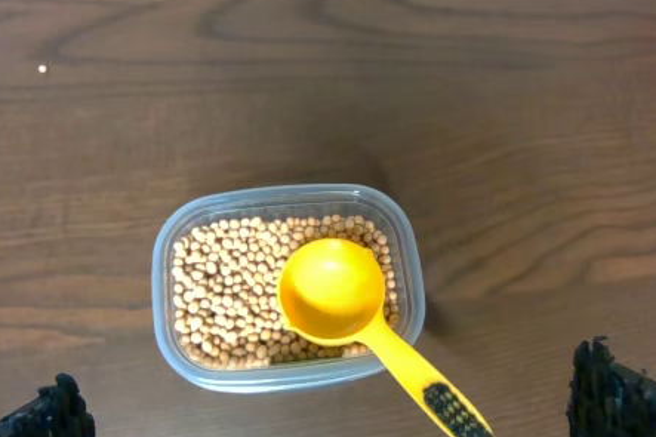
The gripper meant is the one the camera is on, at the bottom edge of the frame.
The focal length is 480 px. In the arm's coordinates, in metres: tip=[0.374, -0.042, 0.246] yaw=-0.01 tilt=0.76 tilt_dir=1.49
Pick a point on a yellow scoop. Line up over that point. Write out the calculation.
Yellow scoop: at (333, 289)
Spot straight below the gripper: (291, 408)
Error right in the image ≈ 0.023 m
Error up in the image ≈ 0.070 m
Image right, in the arm's axes = (cos(yaw), sin(yaw)) = (cos(-0.01), sin(-0.01)) = (1.000, -0.010)
Image up, in the arm's axes = (-sin(yaw), cos(yaw)) = (0.010, 1.000)
Move = error right × image right + error up × image up = 0.023 × (1.000, -0.010) + 0.070 × (0.010, 1.000) = (0.024, 0.070) m
Goal = tip + move = (0.374, -0.042) + (0.024, 0.070) = (0.398, 0.028) m
Length of the move = √(0.024² + 0.070²) = 0.074 m
Already lined up (within 0.02 m)? 0.074 ≥ 0.02, so no
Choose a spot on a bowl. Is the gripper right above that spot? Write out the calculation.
Bowl: at (339, 199)
Spot straight below the gripper: (291, 408)
Error right in the image ≈ 0.027 m
Error up in the image ≈ 0.127 m
Image right, in the arm's axes = (cos(yaw), sin(yaw)) = (cos(-0.01), sin(-0.01)) = (1.000, -0.010)
Image up, in the arm's axes = (-sin(yaw), cos(yaw)) = (0.010, 1.000)
Move = error right × image right + error up × image up = 0.027 × (1.000, -0.010) + 0.127 × (0.010, 1.000) = (0.028, 0.127) m
Goal = tip + move = (0.374, -0.042) + (0.028, 0.127) = (0.402, 0.085) m
Length of the move = √(0.028² + 0.127²) = 0.130 m
Lined up (within 0.02 m)? 0.130 ≥ 0.02, so no
